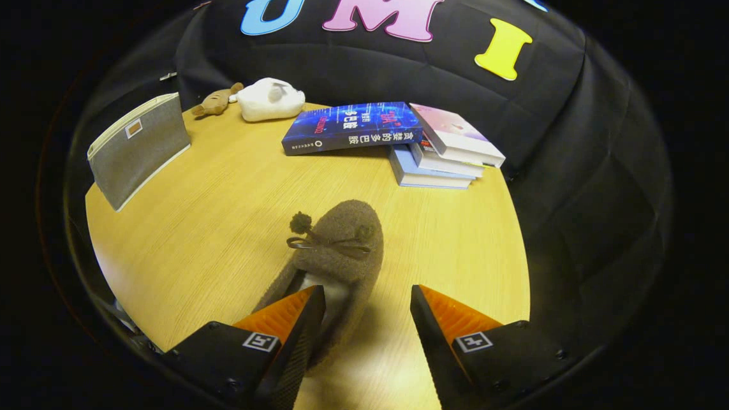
Question: Which one is deeper in the image, the surface at (441, 290) or the surface at (393, 356)?
Answer: the surface at (441, 290)

Question: The surface at (326, 62) is how far from the camera?
Answer: 53.4 cm

Question: depth check: the surface at (398, 92) vs the surface at (503, 295), which is farther
Answer: the surface at (398, 92)

Question: Checking: how far is the surface at (410, 64) from my camera right now?
Answer: 49.6 cm

Question: what depth is the surface at (263, 121) at
Answer: 48.4 cm

Question: The surface at (503, 295) is how far from the surface at (393, 356)?
Answer: 19.1 cm

